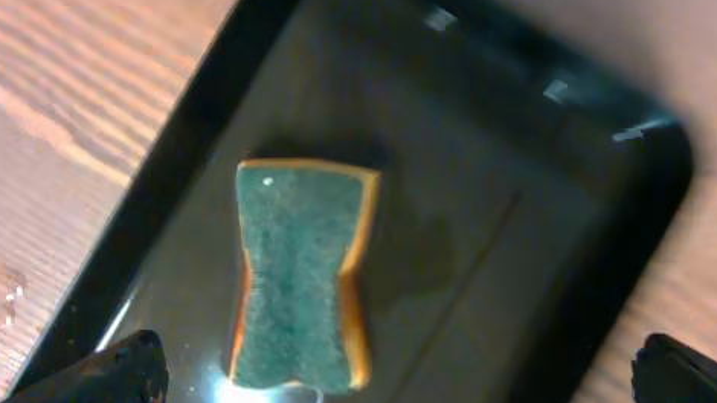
Prompt: what depth is the point at x=432, y=241 at
(Unit: mm)
Response: 222 mm.

Prompt: Estimate, in the real 3D scene, the distance from the small rectangular tray near x=549, y=214 to the sponge near x=302, y=275. (Unit: mm)
Response: 113 mm.

Prompt: Length of the straight line joining the point at x=415, y=304 and the point at x=49, y=235? (Unit: mm)
Response: 165 mm.

Prompt: What distance is there between the point at x=597, y=371 and the point at x=542, y=84? (Unit: mm)
Response: 136 mm.

Prompt: If I drew a straight line from the point at x=432, y=241 to the point at x=545, y=87, how long would it be? (Unit: mm)
Response: 86 mm.

